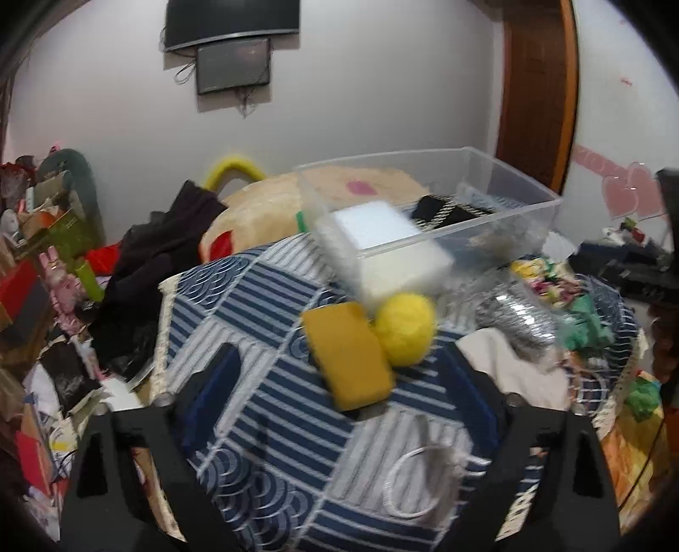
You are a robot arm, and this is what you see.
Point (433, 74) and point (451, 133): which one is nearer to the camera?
point (433, 74)
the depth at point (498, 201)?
29 cm
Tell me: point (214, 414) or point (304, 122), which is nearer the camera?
point (214, 414)
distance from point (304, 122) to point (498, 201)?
135 cm
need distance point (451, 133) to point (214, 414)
218 cm
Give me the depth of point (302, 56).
106 cm
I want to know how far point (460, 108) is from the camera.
157 cm
